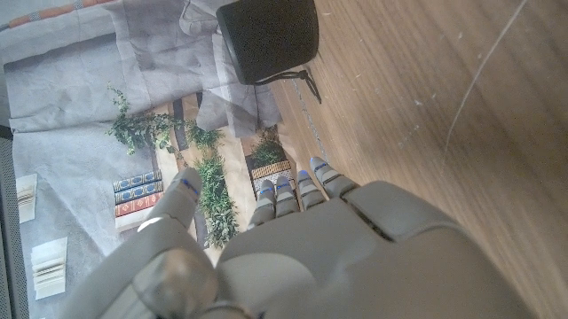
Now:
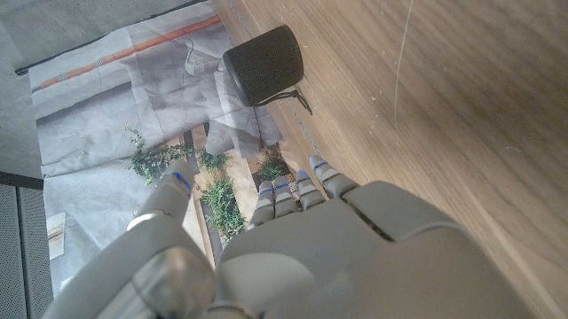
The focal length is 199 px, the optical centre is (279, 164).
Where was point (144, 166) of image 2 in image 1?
[126, 133]
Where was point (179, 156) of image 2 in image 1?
[166, 127]
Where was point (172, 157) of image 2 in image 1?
[158, 127]
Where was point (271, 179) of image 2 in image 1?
[265, 165]
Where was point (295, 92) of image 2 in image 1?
[304, 73]
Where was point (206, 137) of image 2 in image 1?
[198, 109]
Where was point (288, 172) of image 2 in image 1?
[285, 158]
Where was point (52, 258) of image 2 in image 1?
[22, 222]
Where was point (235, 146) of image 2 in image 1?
[229, 123]
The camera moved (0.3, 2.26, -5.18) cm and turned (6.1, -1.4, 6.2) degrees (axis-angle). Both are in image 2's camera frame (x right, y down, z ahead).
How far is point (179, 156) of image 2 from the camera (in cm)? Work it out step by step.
Same point in image 1: (166, 127)
Lens distortion: small
Corrected for the turn = (166, 127) rotated by (-6.1, 1.4, -6.2) degrees = (171, 161)
Parallax in x = 171 - 179 = -8 px, too small to triangulate
Depth by eye ≈ 68.7 cm
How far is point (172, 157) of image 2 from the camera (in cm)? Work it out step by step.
Same point in image 1: (158, 127)
Lens distortion: small
Corrected for the turn = (158, 127) rotated by (-6.1, 1.4, -6.2) degrees = (164, 162)
Parallax in x = 164 - 172 = -8 px, too small to triangulate
Depth by eye ≈ 68.6 cm
